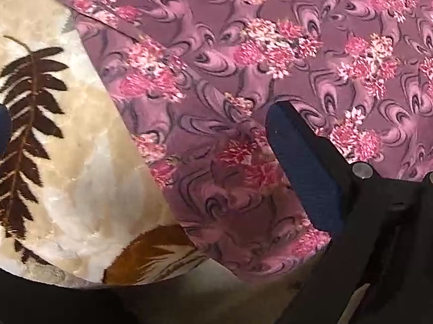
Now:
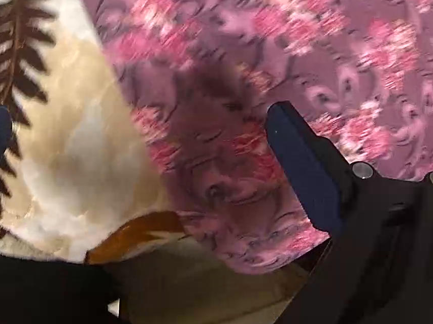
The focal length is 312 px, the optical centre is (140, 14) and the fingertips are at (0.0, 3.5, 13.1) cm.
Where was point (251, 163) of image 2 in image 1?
[242, 174]
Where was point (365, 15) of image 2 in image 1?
[341, 34]
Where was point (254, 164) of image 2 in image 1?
[245, 174]
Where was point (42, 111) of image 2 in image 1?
[58, 146]
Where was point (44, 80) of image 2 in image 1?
[59, 120]
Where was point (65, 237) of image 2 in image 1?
[83, 255]
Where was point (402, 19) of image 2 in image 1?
[378, 32]
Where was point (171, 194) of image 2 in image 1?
[173, 207]
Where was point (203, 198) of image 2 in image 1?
[203, 210]
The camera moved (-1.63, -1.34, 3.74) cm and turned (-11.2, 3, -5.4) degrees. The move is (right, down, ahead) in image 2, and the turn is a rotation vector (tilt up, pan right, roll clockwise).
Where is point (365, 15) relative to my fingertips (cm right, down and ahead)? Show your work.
In image 1: (341, 34)
Lens distortion: too large to triangulate
Depth by eye ≈ 19.5 cm
Right of the camera ≈ 17.4 cm
Down from the camera ≈ 0.0 cm
Offset = (right, down, depth) - fingertips = (17.4, 0.0, 19.5) - (0.0, 3.5, 13.1) = (17.4, -3.5, 6.4) cm
Is that point where the fingertips would close? no
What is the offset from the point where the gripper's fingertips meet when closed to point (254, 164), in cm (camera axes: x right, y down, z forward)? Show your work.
In image 1: (245, 174)
Lens distortion: too large to triangulate
Depth by eye ≈ 15.9 cm
Right of the camera ≈ 6.7 cm
Down from the camera ≈ 8.8 cm
Offset = (right, down, depth) - fingertips = (6.7, 8.8, 15.9) - (0.0, 3.5, 13.1) = (6.7, 5.3, 2.8) cm
Is that point where the fingertips would close? no
